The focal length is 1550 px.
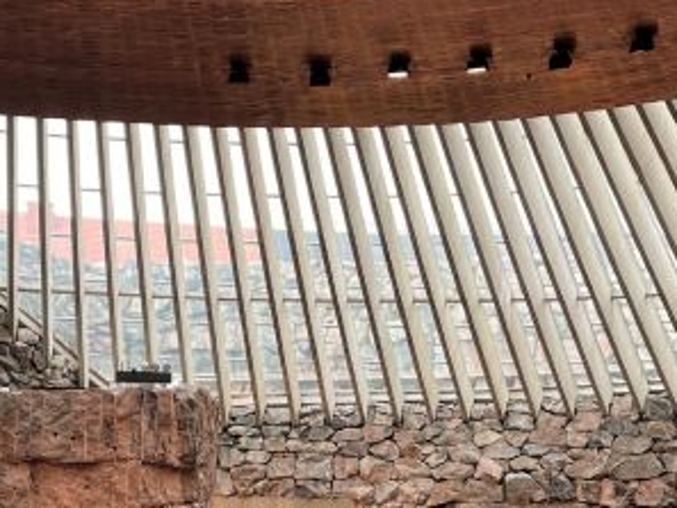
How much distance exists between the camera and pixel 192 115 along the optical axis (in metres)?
9.99

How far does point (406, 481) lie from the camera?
19926mm

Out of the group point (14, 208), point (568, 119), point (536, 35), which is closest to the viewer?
point (536, 35)

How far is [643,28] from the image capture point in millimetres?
8418

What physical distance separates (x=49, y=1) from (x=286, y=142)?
23.9ft

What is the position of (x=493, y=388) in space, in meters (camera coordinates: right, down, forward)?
(1.90, 1.65, 18.92)

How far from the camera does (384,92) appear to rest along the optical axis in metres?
9.58

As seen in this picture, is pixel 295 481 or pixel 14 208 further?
pixel 295 481

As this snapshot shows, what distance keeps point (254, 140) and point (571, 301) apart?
161 inches

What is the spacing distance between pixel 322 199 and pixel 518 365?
145 inches

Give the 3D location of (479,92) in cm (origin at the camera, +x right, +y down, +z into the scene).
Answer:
(88, -100, 963)

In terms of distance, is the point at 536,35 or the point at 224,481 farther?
the point at 224,481

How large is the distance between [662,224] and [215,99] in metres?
6.79

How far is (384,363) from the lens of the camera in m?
19.0

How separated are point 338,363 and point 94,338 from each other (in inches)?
121

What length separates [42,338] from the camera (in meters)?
18.9

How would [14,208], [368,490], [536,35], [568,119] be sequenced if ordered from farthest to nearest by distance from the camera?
[368,490]
[14,208]
[568,119]
[536,35]

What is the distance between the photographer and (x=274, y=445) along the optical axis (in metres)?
20.5

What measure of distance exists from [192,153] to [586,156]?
3991 millimetres

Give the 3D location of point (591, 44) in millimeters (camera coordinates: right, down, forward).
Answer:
(1420, -1174, 8725)

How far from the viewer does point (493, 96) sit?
9.71 m

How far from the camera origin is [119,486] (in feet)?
55.9

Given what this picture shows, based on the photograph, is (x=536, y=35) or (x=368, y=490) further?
(x=368, y=490)
